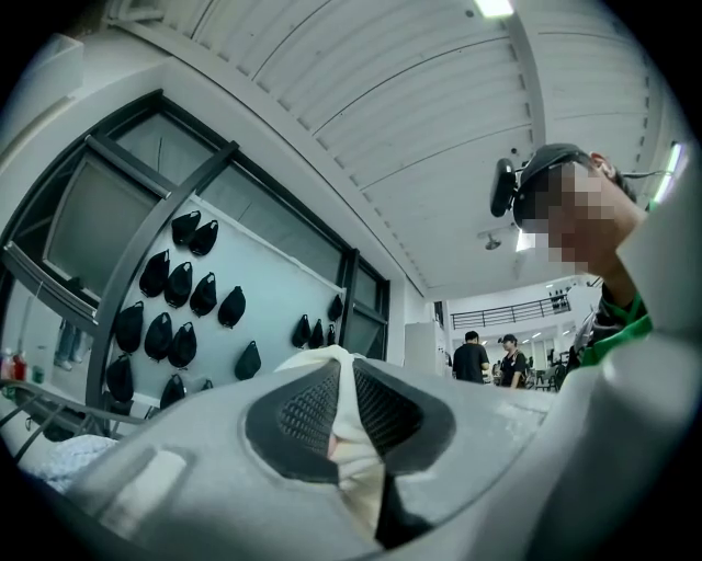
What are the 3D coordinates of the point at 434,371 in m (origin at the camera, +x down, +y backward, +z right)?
(1.147, -1.667, 1.051)

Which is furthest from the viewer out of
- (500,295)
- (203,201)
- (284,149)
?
(500,295)

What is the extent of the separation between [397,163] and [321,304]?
1517mm

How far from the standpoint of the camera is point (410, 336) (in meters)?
2.076

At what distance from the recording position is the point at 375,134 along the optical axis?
1.130 metres

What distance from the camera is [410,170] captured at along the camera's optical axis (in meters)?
1.368

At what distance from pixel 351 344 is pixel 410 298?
136.7 cm

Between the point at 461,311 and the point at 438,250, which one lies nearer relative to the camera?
the point at 438,250

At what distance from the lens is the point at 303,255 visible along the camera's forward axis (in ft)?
5.228

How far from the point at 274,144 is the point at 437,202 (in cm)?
167.6

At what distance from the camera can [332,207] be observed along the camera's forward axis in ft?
5.116

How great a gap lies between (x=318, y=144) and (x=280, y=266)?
3.799 ft

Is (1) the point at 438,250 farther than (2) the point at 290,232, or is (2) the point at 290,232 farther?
(1) the point at 438,250

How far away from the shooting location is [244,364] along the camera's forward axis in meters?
0.845

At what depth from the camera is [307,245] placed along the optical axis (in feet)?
5.444

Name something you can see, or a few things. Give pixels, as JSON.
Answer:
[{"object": "cream garment", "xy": [349, 459]}]

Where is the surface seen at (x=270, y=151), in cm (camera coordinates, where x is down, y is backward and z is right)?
(-99.9, -107.6, -61.0)

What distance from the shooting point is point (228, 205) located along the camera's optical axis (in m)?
1.075
